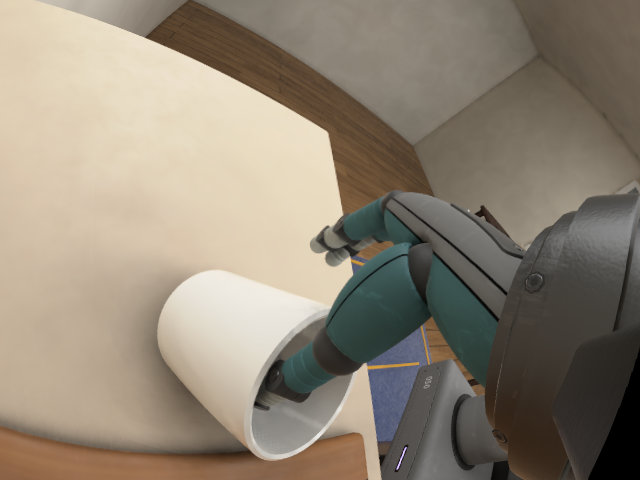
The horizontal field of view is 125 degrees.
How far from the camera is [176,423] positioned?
0.505ft

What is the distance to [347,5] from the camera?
2.559 m

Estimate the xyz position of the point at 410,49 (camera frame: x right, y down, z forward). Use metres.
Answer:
(1.158, -2.438, 3.074)

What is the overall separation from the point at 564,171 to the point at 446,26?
228.6 centimetres

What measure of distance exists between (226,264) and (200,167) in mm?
105

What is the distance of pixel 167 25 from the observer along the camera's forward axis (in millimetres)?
1771

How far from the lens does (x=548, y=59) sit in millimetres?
2692

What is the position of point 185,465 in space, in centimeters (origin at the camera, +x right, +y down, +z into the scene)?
(-8.3, 13.9, 12.9)

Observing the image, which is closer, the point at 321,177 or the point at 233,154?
the point at 233,154

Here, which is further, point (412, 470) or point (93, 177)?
point (412, 470)

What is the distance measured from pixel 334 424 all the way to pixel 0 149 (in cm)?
38.2

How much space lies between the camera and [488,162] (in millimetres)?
3411

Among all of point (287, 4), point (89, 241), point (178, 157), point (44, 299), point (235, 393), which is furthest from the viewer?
point (287, 4)

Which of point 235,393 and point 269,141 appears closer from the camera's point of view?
point 235,393

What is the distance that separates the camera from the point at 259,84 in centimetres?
222.9

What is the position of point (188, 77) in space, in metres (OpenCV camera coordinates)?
(-0.173, -0.213, 0.317)

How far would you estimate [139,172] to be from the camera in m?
0.220

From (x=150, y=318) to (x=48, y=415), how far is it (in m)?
0.104

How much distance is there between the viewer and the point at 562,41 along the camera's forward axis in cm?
194.5

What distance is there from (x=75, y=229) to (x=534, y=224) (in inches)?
146.44

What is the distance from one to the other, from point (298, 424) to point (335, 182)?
34.3cm

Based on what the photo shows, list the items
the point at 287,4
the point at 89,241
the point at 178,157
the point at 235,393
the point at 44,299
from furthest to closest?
the point at 287,4 > the point at 178,157 > the point at 89,241 > the point at 44,299 > the point at 235,393

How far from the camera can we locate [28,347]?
108 mm
